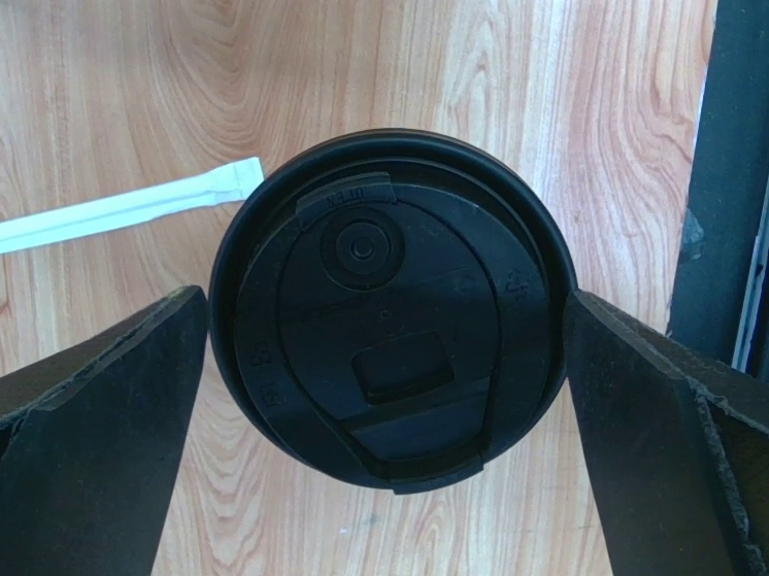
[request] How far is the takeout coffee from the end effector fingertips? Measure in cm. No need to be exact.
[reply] 1
